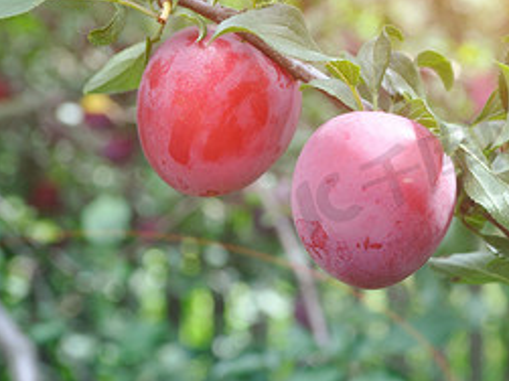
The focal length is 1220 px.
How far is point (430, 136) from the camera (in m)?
0.31
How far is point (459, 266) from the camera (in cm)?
33.5
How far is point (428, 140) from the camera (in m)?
0.31
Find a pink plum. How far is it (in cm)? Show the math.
Location: (372, 197)
Endpoints: (364, 286), (380, 112)
Size in the image = √((380 − 364)² + (286 − 112)²) = 175 px
Real size ≈ 4.4 cm
Distance = focal length × real size / size in the image = 1220 × 4.4 / 175 = 30.7 cm
